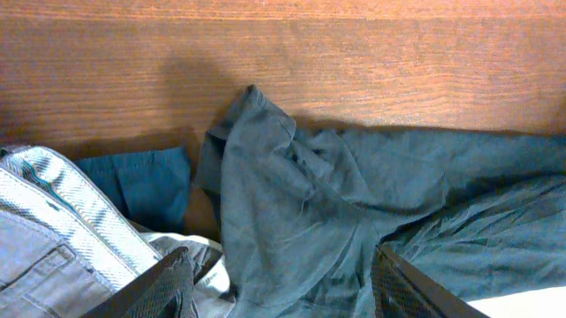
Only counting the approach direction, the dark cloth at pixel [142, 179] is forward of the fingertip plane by 140 mm.
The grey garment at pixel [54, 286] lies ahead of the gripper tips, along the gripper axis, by 57 mm.
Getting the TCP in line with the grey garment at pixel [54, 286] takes 146 mm to the left and 81 mm down.
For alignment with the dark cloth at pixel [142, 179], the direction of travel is left.
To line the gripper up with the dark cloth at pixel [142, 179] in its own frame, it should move 120 mm to the left and 51 mm down.
